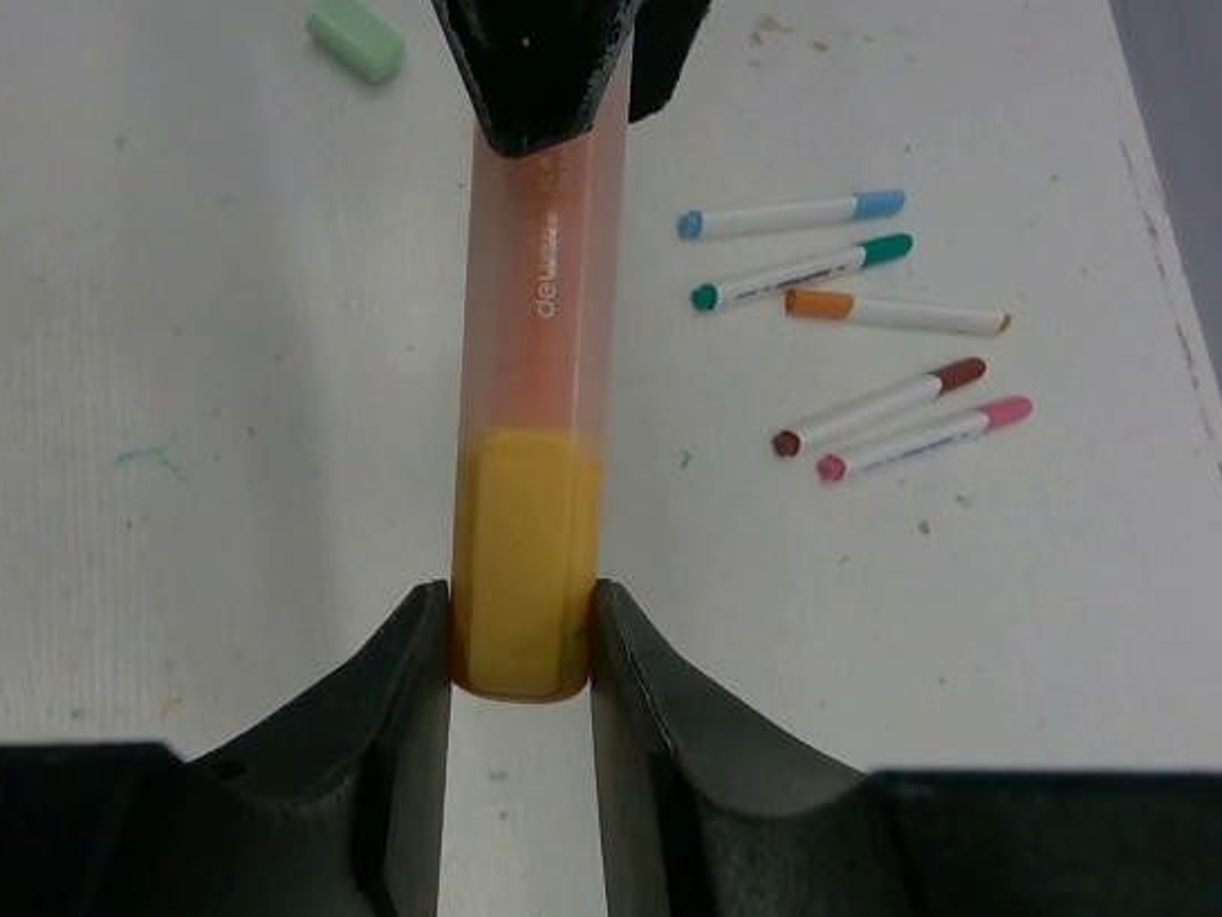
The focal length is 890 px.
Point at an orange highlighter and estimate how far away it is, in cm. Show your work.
Location: (545, 207)
Endpoints: (463, 368), (606, 377)
Apparent size = √((606 − 463)² + (377 − 368)²) = 143 px
Physical size ≈ 2.2 cm
Distance from the camera = focal length × physical size ÷ apparent size = 890 × 2.2 ÷ 143 = 13.7 cm
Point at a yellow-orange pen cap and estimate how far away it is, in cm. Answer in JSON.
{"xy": [806, 303], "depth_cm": 41.9}
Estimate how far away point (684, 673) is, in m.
0.100
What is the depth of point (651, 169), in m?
0.421
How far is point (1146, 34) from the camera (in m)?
0.528
